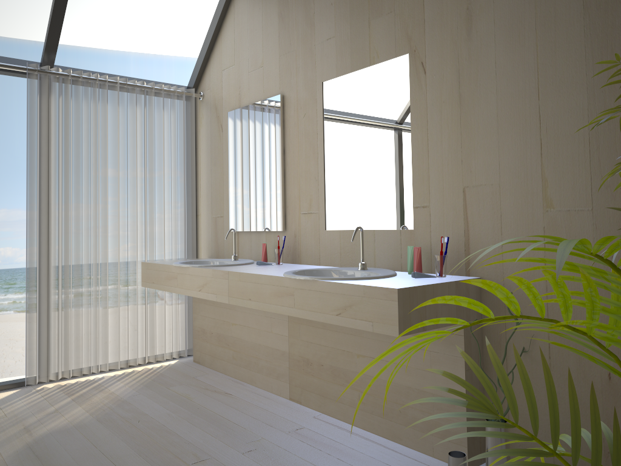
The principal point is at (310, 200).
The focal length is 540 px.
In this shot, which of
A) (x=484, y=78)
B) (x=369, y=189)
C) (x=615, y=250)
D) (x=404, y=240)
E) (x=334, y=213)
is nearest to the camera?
(x=615, y=250)

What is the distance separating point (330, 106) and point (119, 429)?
6.71 ft

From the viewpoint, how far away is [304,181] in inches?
128

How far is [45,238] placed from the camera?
3.51 m

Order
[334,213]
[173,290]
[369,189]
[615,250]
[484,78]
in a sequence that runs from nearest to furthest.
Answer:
[615,250] < [484,78] < [369,189] < [334,213] < [173,290]

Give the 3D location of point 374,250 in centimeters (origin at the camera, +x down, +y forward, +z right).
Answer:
(26, 279, 33)

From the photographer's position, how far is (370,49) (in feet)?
9.30

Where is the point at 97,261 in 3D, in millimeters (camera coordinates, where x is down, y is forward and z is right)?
(415, 3691, -1462)

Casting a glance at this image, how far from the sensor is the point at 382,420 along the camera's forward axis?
8.36 feet

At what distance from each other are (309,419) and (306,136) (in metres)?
1.59

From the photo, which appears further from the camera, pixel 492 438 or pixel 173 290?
pixel 173 290

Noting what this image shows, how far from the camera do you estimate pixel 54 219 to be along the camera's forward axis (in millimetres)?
3557

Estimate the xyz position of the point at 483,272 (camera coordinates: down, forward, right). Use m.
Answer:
(0.31, 2.29, 0.74)

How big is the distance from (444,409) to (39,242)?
2731 millimetres

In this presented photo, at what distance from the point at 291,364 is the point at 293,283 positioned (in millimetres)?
868

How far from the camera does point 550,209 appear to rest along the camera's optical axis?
2.07 m

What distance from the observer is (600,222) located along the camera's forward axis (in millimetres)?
1927

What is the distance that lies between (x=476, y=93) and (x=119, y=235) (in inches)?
103

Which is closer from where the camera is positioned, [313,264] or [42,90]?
[313,264]

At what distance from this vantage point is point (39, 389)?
11.2 feet

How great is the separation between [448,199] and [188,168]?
93.7 inches

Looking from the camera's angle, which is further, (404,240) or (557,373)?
(404,240)

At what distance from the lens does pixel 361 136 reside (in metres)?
2.88
